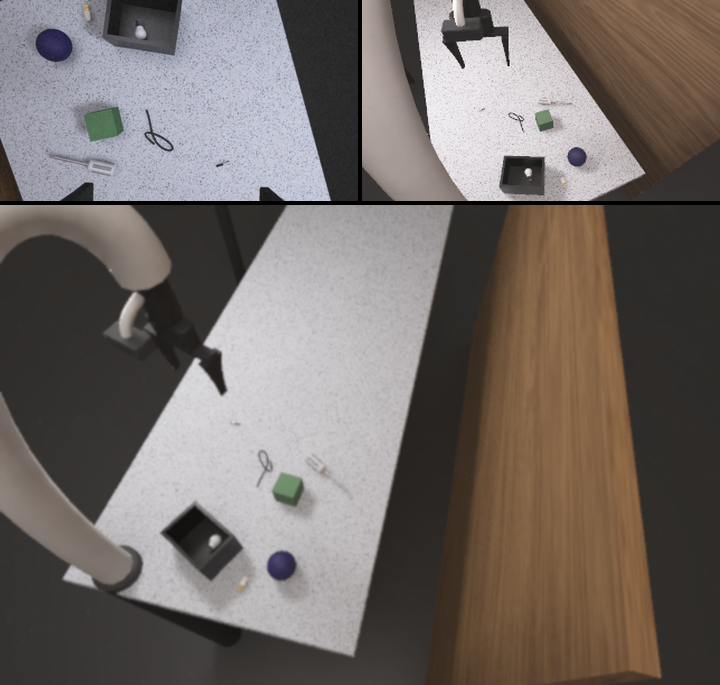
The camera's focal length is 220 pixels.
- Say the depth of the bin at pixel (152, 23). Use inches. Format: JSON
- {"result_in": 16.4}
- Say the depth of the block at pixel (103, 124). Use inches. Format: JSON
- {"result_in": 15.0}
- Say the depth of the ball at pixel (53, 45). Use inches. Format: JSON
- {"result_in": 14.4}
